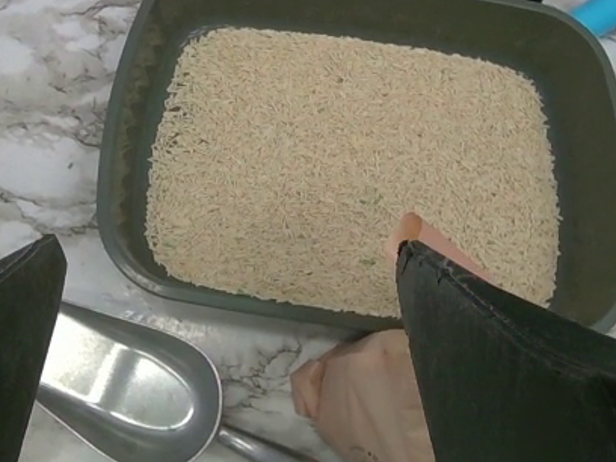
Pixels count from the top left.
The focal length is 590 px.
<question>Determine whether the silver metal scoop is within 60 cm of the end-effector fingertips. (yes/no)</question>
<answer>Yes</answer>
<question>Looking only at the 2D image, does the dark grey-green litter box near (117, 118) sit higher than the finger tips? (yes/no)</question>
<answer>Yes.</answer>
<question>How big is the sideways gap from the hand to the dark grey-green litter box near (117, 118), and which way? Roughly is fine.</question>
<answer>Taken left-right from the claw, the dark grey-green litter box is located 8 cm left.</answer>
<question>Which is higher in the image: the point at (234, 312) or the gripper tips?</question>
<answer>The gripper tips are higher in the image.</answer>
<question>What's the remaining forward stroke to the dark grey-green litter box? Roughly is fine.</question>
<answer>Depth-wise, along the approach, the dark grey-green litter box lies in front of the fingers by 20 cm.</answer>
